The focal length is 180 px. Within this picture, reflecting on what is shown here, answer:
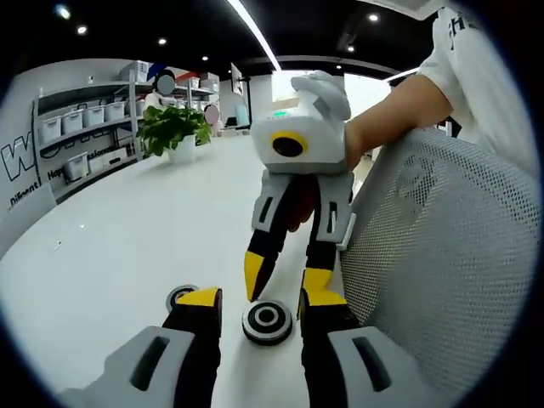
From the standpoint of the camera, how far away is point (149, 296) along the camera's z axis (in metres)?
0.15

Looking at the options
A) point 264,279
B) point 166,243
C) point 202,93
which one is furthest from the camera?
point 202,93

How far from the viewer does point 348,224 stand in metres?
0.13

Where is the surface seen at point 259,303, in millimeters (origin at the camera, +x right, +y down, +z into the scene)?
(-8, 84, 140)

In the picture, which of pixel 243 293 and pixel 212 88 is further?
pixel 212 88

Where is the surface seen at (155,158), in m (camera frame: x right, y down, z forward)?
(-0.765, -0.330, 1.011)

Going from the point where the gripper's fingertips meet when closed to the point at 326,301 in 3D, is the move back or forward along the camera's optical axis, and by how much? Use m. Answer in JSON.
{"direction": "back", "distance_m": 0.030}

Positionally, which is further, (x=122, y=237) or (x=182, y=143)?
(x=182, y=143)

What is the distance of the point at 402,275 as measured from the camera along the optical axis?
0.13m

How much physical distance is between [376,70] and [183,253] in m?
6.33

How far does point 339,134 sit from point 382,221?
0.14 m

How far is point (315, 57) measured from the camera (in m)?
3.49

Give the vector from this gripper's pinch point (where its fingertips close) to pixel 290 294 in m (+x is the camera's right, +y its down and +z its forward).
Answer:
(0.019, 0.030, 0.052)

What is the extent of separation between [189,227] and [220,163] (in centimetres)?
44.2

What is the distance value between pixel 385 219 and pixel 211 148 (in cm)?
112.7

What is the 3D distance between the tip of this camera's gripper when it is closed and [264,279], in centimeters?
4.1

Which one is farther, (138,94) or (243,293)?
(138,94)

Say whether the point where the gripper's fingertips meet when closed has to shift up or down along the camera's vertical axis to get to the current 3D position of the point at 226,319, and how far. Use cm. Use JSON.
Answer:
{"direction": "down", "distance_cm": 4.5}

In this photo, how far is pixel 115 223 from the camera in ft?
0.95

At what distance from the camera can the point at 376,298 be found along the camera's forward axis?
144mm

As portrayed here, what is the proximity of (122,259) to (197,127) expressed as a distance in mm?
646

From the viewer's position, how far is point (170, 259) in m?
0.21

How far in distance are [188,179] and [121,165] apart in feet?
7.66

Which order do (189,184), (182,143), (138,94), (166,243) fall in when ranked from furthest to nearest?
(138,94) → (182,143) → (189,184) → (166,243)

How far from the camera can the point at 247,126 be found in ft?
6.39

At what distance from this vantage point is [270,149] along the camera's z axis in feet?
0.43

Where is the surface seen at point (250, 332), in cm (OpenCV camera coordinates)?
(-1.4, 9.7, 11.5)
